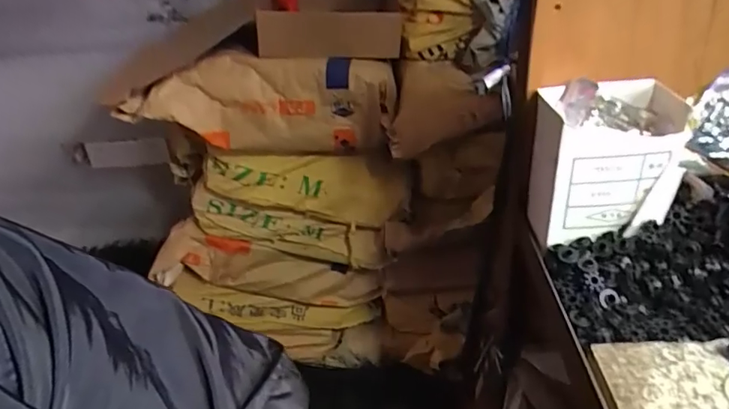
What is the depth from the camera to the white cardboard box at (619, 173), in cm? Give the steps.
Edge pixels: (599, 81), (599, 235)
Real size across the view: about 15.5 cm
Size in pixels = 235 - 81 = 154 px
Focal length: about 510 px
Depth = focal length * real size / size in pixels = 510 * 15.5 / 154 = 51.3 cm
